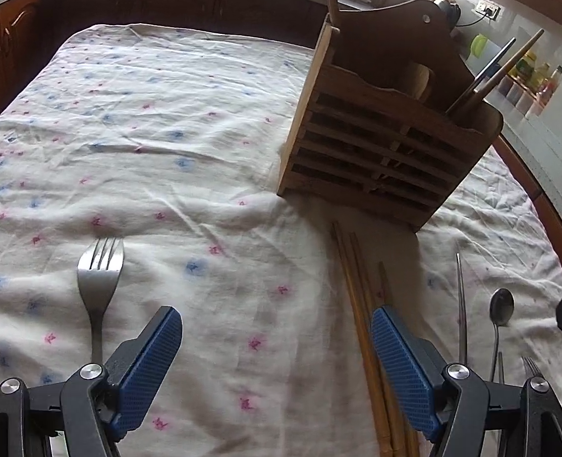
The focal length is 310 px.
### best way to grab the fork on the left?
By the handle, not the tines

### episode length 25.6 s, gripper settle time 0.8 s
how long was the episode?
25.6 s

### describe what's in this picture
A slatted wooden holder, chopsticks and metal cutlery sit on a white patterned cloth, with two blue gripper fingers in the foreground.

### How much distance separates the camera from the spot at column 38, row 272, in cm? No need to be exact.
15

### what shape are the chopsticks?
Long, thin and straight

